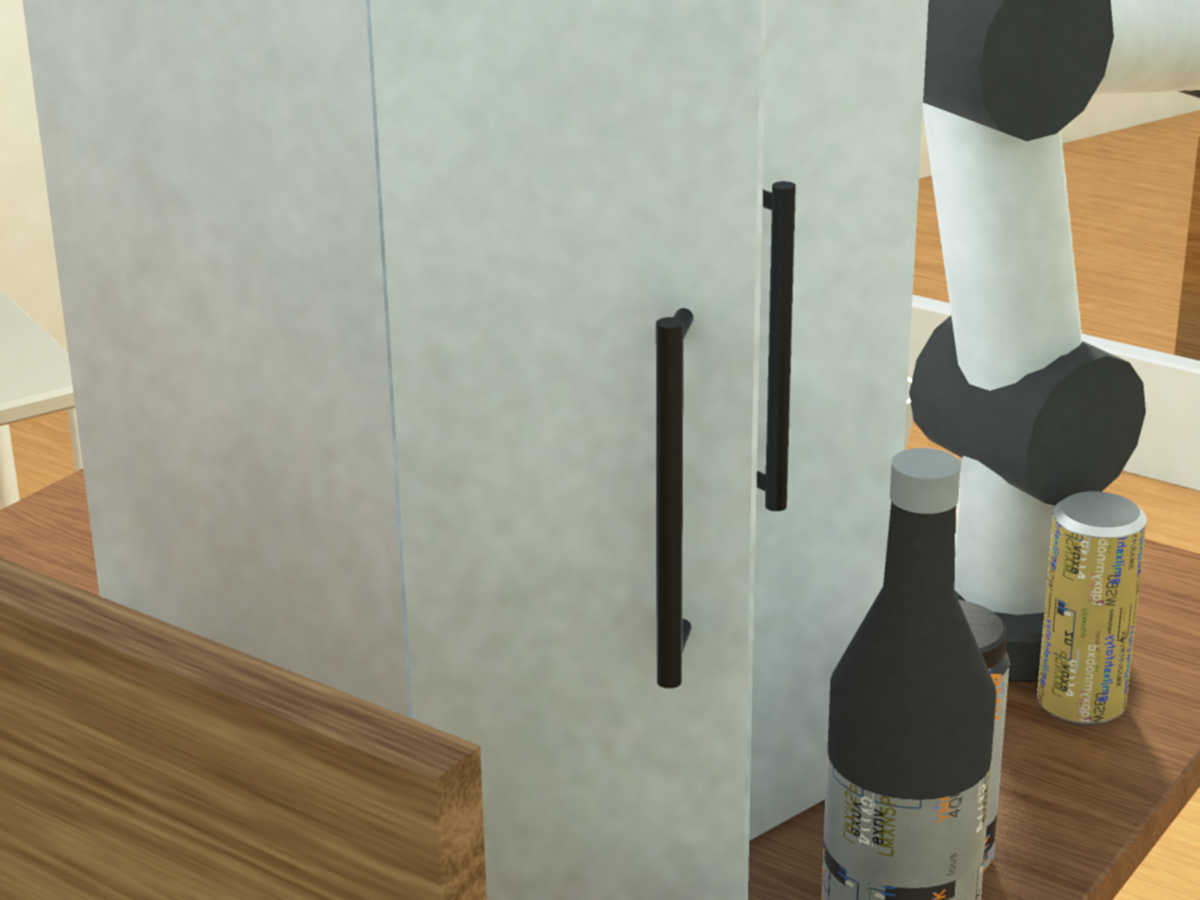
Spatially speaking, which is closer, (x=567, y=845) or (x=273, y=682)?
(x=273, y=682)

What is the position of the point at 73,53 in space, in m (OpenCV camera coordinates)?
(-0.261, -0.196, 1.094)

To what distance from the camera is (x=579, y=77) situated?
86.5cm

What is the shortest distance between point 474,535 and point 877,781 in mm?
215

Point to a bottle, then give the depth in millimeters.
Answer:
(911,715), 981 millimeters

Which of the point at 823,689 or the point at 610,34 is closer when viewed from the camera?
the point at 610,34

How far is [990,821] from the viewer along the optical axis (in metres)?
1.17

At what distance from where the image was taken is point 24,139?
12.186ft

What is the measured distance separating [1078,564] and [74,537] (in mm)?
700

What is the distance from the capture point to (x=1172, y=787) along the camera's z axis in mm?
1262

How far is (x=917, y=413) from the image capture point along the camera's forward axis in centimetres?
136.3

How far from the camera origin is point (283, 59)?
3.095ft

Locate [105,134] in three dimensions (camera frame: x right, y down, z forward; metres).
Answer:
(-0.245, -0.156, 1.094)

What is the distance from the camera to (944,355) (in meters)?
1.34

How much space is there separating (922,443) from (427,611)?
2.76m

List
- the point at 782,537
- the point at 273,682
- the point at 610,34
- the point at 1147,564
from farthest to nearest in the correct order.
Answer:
the point at 1147,564 → the point at 782,537 → the point at 610,34 → the point at 273,682

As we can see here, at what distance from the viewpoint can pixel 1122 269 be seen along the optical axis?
4366 mm

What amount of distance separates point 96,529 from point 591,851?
1.259ft
